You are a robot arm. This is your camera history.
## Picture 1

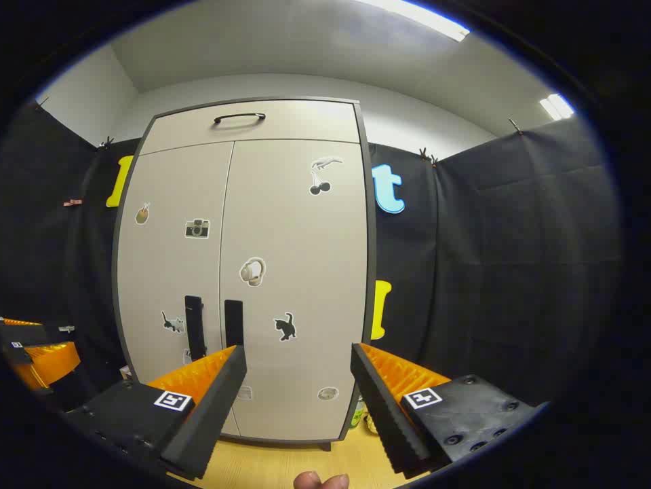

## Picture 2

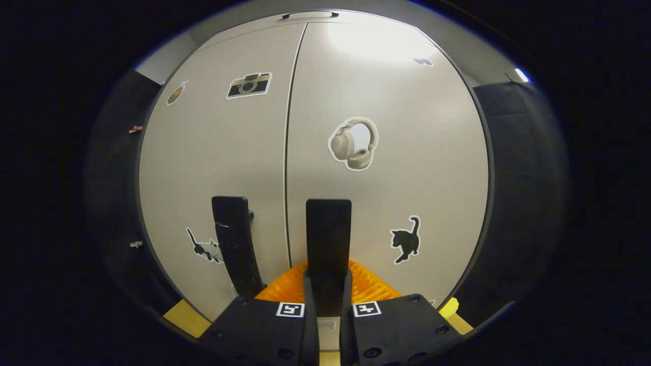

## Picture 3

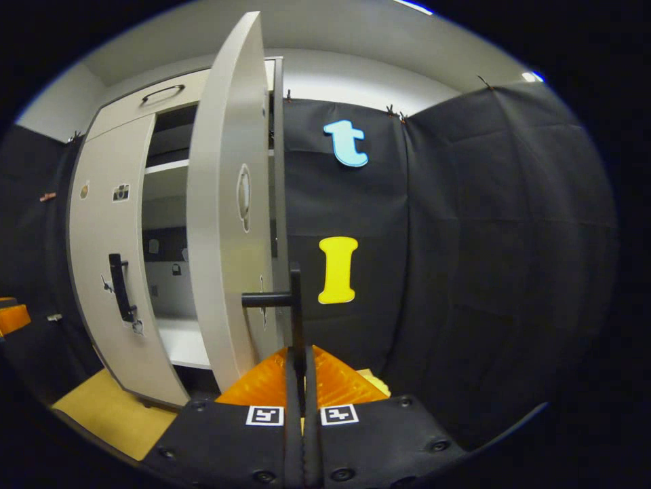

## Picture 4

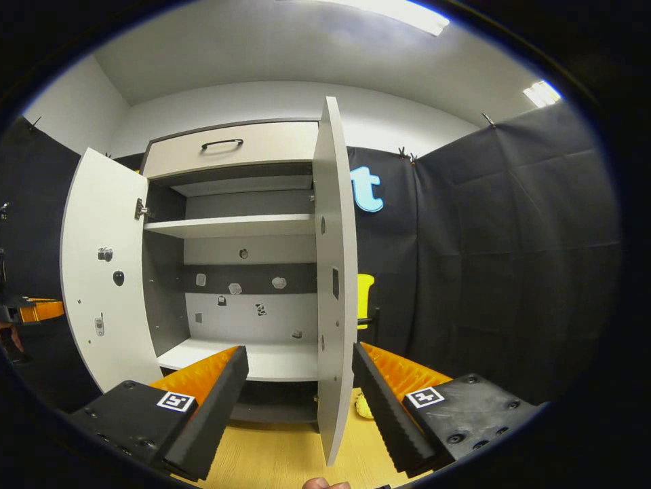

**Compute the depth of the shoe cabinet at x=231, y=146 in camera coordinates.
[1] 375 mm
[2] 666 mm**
1

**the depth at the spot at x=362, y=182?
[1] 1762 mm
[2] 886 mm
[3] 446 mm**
2

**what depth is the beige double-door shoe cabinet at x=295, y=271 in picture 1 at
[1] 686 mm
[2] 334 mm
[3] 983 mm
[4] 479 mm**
2

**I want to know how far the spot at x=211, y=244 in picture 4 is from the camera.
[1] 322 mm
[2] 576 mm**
2

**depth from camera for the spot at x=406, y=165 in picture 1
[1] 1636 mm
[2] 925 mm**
2

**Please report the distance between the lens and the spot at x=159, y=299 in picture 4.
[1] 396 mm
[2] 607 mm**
1

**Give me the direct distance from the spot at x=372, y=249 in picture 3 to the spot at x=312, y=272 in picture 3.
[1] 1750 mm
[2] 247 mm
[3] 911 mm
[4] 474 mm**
2

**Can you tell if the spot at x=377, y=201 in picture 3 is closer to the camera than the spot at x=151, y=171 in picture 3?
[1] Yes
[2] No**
2

